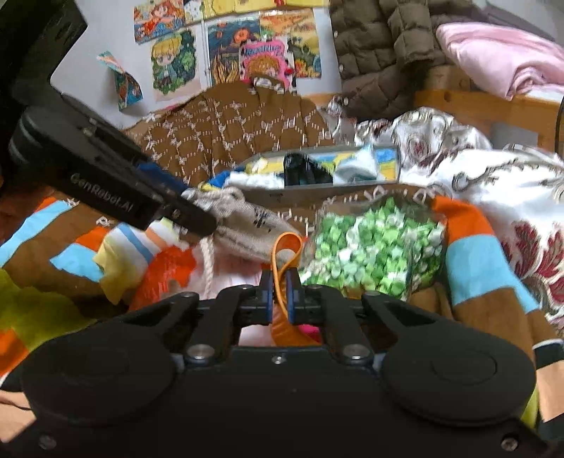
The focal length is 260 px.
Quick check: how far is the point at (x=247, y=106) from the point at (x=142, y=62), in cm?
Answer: 84.6
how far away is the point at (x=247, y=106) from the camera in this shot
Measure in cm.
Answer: 72.2
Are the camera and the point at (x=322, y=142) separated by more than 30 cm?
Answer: Yep.
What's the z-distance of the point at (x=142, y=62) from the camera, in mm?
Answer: 990
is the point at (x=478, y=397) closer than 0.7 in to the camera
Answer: Nope.
